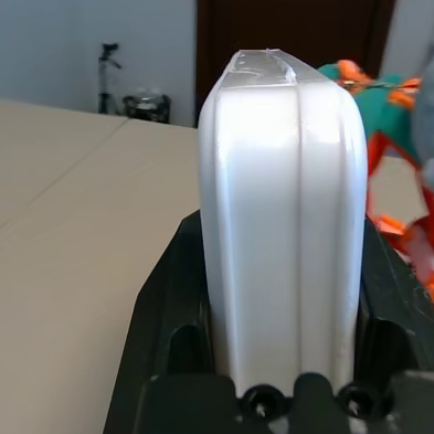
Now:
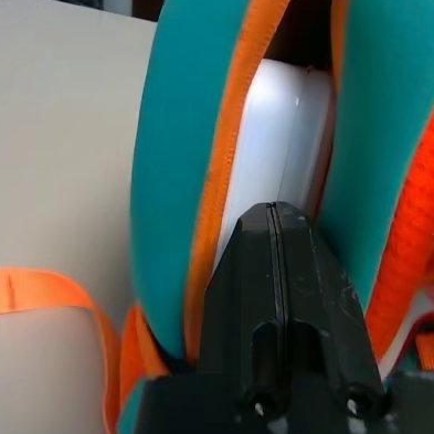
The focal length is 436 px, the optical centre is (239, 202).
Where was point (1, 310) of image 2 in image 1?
hidden
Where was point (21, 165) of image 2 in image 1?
[160, 228]
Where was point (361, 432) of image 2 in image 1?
on the gripper
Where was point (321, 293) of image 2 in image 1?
on the gripper
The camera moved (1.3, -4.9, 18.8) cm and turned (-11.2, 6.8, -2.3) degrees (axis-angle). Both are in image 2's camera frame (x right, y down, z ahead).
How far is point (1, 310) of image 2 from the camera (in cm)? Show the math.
Match in image 1: hidden, so can't triangulate
Depth by eye ≈ 26.0 cm
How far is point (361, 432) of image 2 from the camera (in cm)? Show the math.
Match in image 1: it moves with the camera, so can't triangulate
Depth by eye ≈ 6.2 cm
